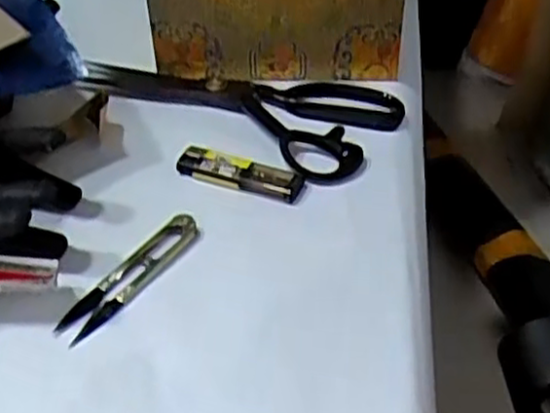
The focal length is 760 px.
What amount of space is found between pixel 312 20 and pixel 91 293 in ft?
0.87

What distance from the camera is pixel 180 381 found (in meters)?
0.38

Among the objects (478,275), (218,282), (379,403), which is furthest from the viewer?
(478,275)

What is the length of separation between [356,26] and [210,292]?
0.24m

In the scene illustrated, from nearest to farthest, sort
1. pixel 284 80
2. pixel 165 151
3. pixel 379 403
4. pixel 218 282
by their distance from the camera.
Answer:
pixel 379 403 → pixel 218 282 → pixel 165 151 → pixel 284 80

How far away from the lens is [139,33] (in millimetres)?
708

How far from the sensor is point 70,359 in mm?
385

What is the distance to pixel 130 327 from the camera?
1.315ft

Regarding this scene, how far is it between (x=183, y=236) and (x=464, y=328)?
898 mm

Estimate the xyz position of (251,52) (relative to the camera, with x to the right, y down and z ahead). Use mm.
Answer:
(-17, -113, 557)

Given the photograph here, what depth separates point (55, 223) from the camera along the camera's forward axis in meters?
0.47

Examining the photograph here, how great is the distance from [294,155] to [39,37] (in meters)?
0.18

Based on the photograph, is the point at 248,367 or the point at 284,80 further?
the point at 284,80

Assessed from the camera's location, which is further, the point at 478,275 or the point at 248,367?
the point at 478,275

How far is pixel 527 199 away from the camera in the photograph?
1473 mm

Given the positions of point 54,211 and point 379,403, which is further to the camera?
point 54,211

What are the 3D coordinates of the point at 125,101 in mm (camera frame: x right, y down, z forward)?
(-109, -76, 555)

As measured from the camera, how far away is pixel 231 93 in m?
0.55

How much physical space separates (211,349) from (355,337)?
0.08 m

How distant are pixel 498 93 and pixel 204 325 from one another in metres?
1.60

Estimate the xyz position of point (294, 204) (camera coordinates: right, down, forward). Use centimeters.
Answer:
(1.2, -0.2, 47.2)

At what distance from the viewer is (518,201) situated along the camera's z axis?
147.2cm

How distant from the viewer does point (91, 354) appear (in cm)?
38.7
